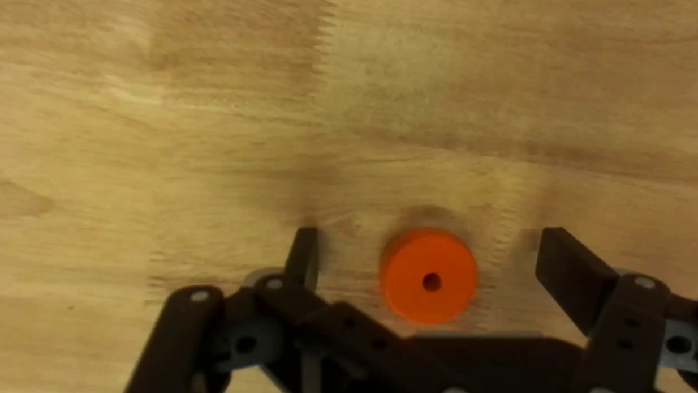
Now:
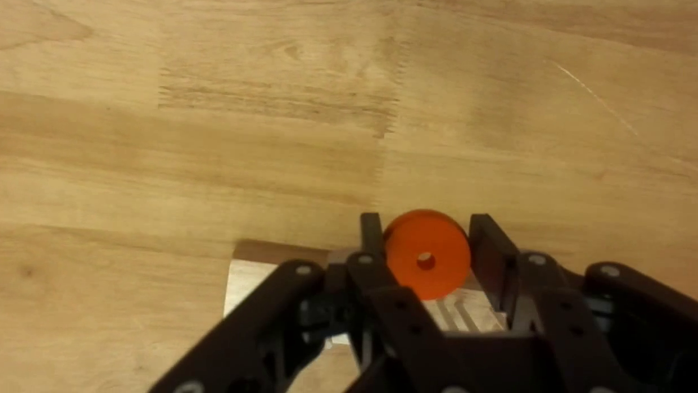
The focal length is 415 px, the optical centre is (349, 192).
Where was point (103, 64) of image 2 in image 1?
[67, 248]
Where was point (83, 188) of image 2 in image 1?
out of view
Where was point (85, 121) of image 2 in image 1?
[35, 326]
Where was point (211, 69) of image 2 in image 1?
[225, 252]
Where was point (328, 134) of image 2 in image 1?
hidden
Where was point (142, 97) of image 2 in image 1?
[122, 291]
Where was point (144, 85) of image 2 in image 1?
[126, 275]
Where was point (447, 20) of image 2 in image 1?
[568, 181]
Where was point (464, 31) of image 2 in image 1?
[592, 195]
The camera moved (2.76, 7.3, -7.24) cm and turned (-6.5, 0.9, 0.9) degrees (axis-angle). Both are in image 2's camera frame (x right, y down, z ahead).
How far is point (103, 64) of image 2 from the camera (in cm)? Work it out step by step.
Same point in image 1: (67, 248)
Lens distortion: small
With the camera's turn undone = (67, 248) rotated by (6.5, -0.9, -0.9) degrees = (61, 205)
Disparity in y = 205 - 64 = 141 px
Pixels from centre = 205 - 192 = 13 px
Depth = (focal length · move down - pixels from centre · move ahead) / disparity = (415 · 7.3 - 13 · (-7.24)) / 141 = (3029.5 - (-94.12)) / 141 = 3123.62 / 141 = 22.2 cm
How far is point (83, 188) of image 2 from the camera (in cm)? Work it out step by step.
Same point in image 1: out of view, so can't triangulate
Estimated depth ≈ 24.0 cm
